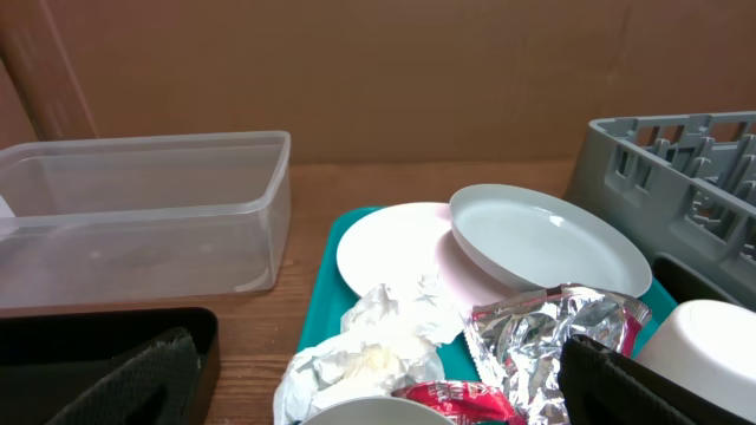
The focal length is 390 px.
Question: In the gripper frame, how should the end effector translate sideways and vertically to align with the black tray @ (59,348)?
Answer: 9.6 in left / 5.8 in down

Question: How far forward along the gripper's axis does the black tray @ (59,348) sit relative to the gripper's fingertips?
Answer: 5.6 in

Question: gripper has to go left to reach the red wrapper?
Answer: no

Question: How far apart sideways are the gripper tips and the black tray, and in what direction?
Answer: 9.6 in left

